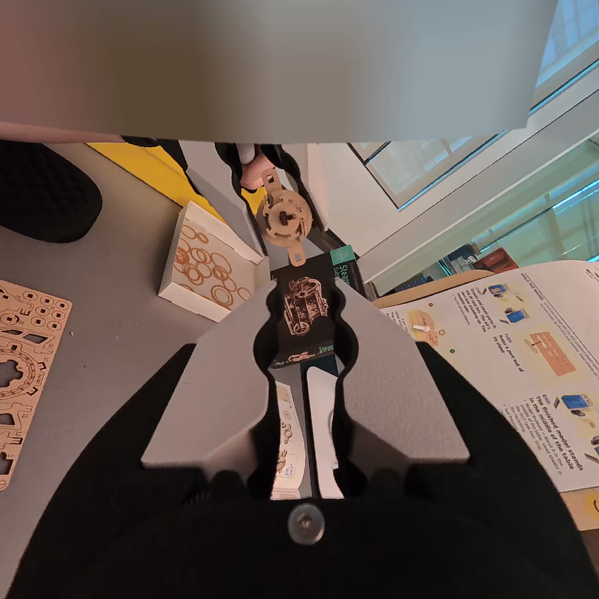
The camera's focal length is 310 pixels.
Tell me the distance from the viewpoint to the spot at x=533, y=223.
3830 mm from the camera.
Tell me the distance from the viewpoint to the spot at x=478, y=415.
70 mm from the camera.
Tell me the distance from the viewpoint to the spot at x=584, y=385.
333 mm from the camera.
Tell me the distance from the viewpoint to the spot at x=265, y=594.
42 mm from the camera.
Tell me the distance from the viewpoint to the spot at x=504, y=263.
3635 mm from the camera.
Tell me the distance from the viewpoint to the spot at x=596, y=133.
2655 mm from the camera.
